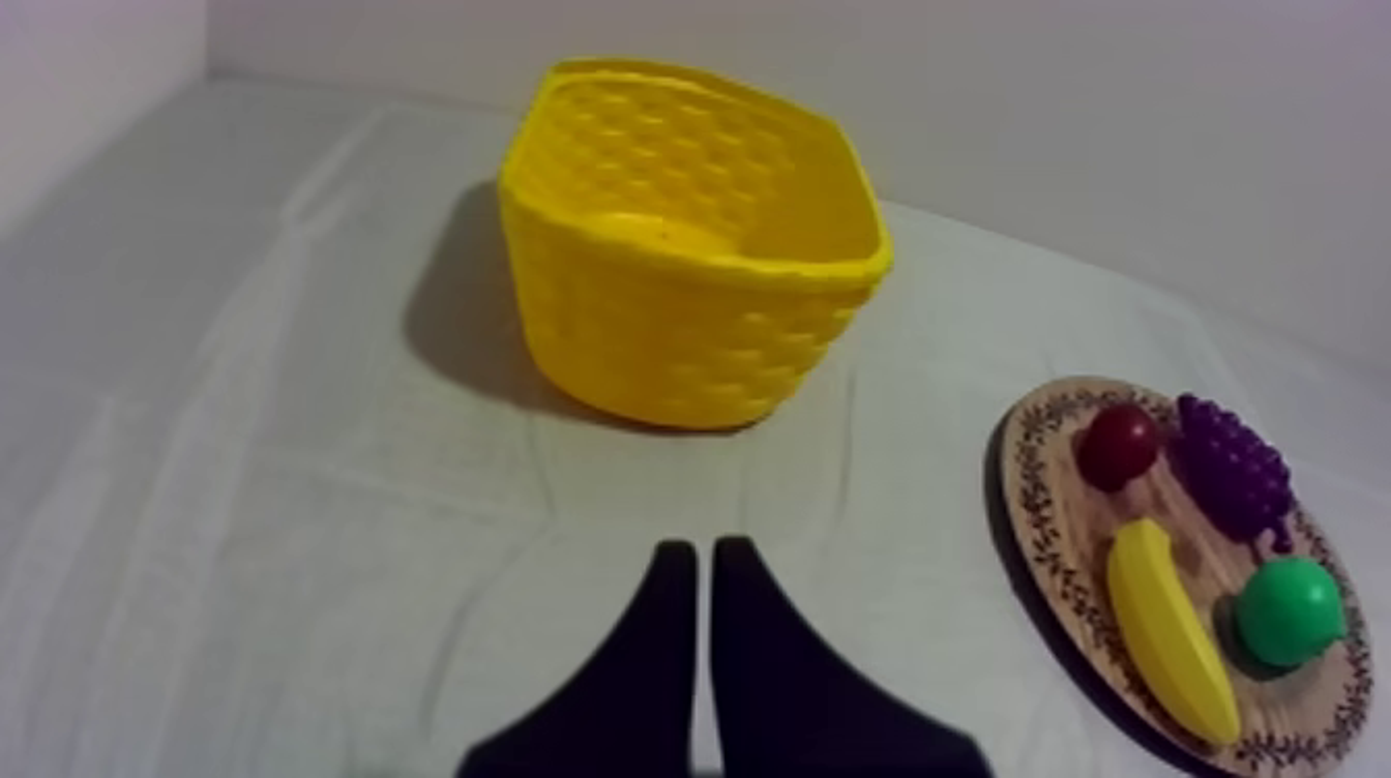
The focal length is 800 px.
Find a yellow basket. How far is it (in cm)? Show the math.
Pixel: (644, 309)
Endpoints: (499, 186), (854, 311)
Apparent span = √((854 − 499)² + (311 − 186)²) = 376 px
True span ≈ 17.1 cm
Distance = focal length × true span ÷ apparent span = 800 × 17.1 ÷ 376 = 36.4 cm
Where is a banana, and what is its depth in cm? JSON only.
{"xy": [1166, 638], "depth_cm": 32.8}
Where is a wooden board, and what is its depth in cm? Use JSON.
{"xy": [1307, 706], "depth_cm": 34.8}
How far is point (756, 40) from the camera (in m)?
0.612
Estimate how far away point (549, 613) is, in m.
0.314
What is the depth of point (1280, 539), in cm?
43.6
